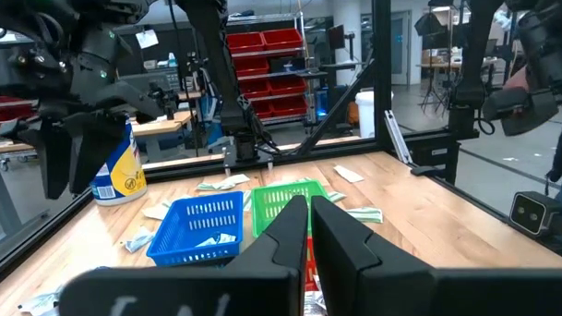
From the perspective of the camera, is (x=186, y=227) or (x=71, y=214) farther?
(x=71, y=214)

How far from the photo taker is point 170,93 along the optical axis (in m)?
2.429

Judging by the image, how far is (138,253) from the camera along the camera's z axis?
0.446 meters

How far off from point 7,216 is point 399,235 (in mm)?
3145

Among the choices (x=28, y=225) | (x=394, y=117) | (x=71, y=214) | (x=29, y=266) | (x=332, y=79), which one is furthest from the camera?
(x=332, y=79)

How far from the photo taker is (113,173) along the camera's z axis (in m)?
0.605

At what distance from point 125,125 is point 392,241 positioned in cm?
36.9

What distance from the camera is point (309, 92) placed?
368.0cm

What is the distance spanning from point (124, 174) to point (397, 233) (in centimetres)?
53.3

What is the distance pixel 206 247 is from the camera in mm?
342

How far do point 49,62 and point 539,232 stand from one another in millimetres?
582

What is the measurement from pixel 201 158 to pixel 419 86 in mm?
3838

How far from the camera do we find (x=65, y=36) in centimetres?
31.9

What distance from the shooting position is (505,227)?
0.411 metres

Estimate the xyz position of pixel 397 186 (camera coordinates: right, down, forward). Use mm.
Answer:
(225, 55, 575)

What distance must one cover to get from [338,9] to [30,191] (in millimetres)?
4020

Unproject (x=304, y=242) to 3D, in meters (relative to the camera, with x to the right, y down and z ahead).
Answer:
(0.006, 0.021, 0.073)

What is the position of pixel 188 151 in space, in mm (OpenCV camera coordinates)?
(-717, -53, 2328)

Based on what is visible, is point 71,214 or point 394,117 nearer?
point 71,214

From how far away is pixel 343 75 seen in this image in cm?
381.8

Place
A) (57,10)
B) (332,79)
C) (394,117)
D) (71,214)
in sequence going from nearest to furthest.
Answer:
(57,10) < (71,214) < (394,117) < (332,79)

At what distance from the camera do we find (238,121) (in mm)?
693

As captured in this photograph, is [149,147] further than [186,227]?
Yes
